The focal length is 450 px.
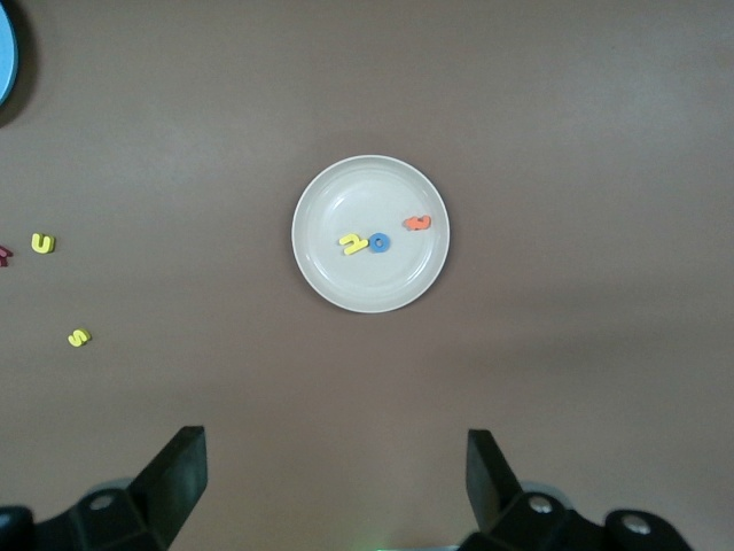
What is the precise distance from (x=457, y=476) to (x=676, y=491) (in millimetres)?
319

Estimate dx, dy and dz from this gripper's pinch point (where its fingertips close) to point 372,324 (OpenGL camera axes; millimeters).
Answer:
(14, -4, -440)

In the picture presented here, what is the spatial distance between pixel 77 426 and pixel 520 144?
0.729 metres

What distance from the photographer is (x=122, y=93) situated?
55.5cm

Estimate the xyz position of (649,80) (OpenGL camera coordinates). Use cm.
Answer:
(34.6, 24.3, -54.4)

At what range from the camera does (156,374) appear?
622mm

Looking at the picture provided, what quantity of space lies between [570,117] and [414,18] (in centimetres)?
22.8

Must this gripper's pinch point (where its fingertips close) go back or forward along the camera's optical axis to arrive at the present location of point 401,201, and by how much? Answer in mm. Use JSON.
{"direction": "forward", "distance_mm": 404}

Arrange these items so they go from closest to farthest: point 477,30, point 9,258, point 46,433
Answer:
point 477,30 < point 9,258 < point 46,433

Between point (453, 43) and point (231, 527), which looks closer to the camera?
point (453, 43)

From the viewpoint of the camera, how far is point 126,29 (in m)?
0.542

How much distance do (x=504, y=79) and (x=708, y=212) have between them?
318mm

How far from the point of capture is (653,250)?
58.0cm

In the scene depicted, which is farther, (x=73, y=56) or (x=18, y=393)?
(x=18, y=393)

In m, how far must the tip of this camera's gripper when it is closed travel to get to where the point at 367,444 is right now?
0.504

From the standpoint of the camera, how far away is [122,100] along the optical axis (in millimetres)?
557

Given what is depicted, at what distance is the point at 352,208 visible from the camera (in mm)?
571

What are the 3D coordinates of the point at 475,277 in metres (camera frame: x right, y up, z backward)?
(0.140, 0.000, -0.589)

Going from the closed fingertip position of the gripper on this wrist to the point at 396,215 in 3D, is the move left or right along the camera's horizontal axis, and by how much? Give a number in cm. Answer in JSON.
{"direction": "right", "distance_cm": 4.5}

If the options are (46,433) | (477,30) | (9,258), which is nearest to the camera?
(477,30)

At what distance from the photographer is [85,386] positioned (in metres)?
0.627

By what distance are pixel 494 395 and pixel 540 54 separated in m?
0.446

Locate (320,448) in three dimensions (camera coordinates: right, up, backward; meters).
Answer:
(-0.071, -0.246, -0.637)

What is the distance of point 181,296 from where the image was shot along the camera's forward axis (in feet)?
1.972

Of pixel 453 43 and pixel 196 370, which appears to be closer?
pixel 453 43

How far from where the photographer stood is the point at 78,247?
59.1cm

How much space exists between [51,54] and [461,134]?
52.2 centimetres
